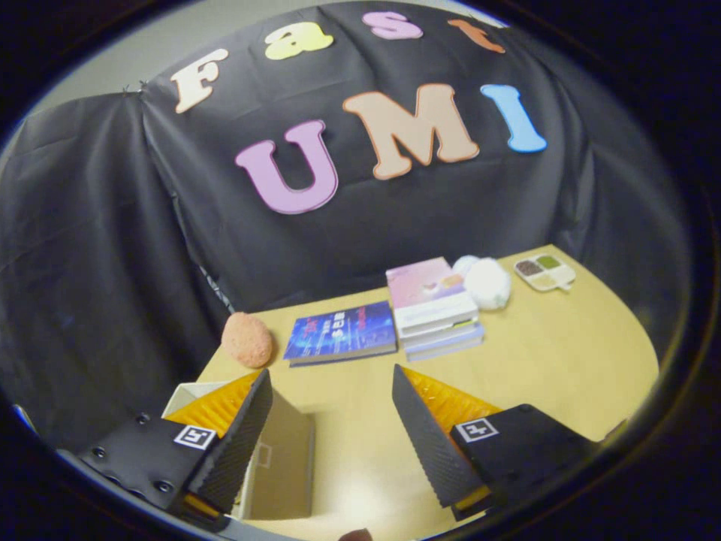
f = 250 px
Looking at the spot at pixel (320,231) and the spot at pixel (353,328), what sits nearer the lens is the spot at pixel (353,328).
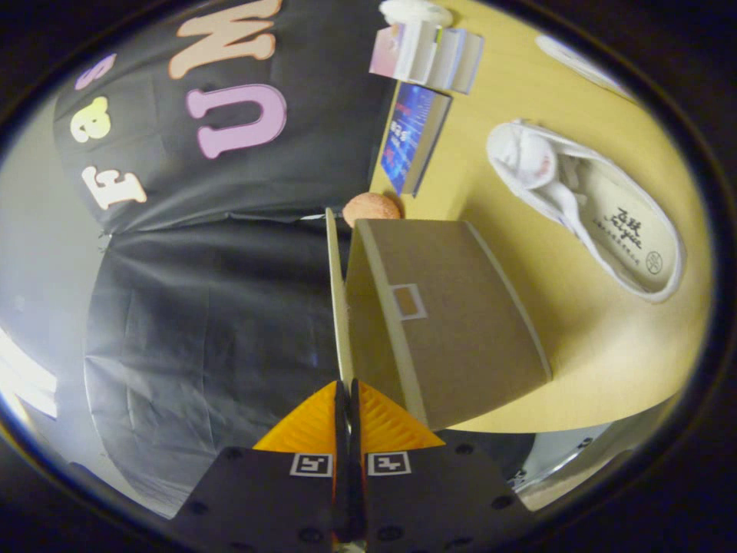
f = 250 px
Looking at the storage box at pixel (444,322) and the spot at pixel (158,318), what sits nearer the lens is the storage box at pixel (444,322).
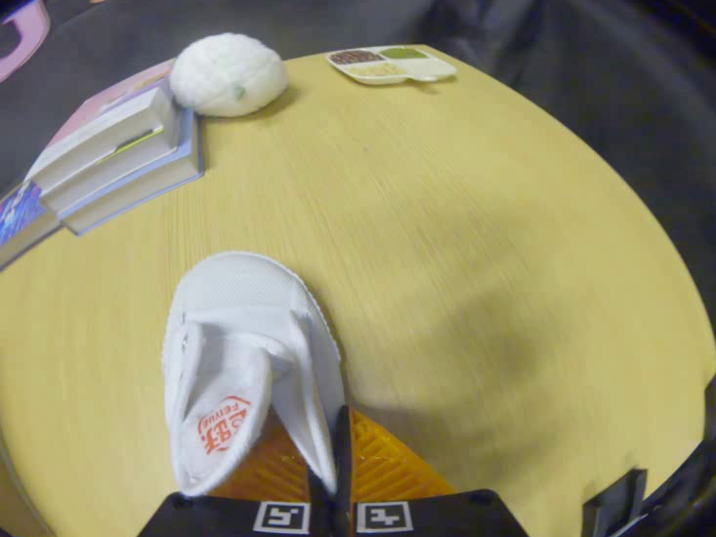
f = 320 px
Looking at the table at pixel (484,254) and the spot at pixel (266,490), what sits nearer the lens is the spot at pixel (266,490).
